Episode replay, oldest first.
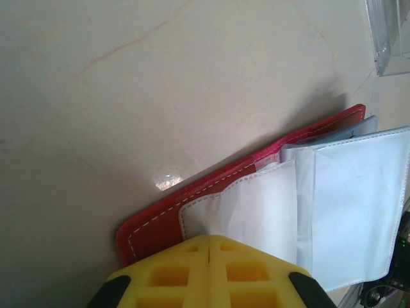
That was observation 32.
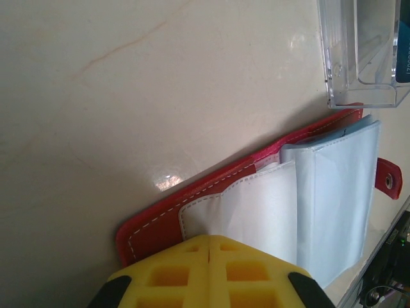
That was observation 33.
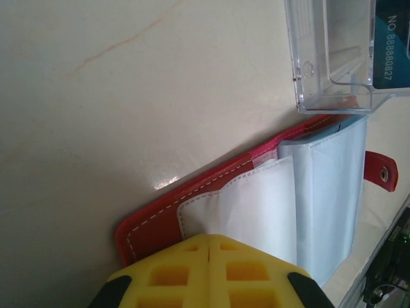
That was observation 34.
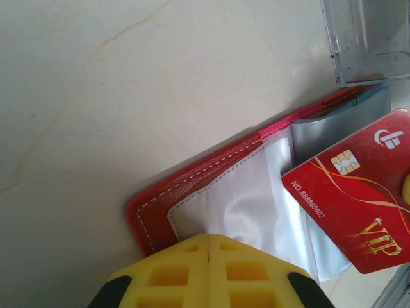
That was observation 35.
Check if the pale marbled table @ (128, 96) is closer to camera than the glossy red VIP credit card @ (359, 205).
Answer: Yes
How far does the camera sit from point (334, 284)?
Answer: Its depth is about 7.0 inches.
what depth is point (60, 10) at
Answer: Somewhere near 2.3 inches.
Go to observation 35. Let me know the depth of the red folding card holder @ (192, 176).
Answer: 3.5 inches.
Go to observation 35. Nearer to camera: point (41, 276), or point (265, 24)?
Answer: The closer one is point (41, 276).
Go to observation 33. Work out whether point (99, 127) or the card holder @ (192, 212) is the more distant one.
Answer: My answer is the card holder @ (192, 212).
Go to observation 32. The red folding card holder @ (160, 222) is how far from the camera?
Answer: Roughly 3.0 inches from the viewpoint.
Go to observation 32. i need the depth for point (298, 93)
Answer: That's 4.7 inches.
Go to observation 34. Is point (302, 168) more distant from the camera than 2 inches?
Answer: Yes
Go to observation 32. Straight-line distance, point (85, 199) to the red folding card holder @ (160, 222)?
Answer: About 0.9 inches apart.
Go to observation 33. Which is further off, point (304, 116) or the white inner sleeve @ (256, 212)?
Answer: Point (304, 116) sits farther back.
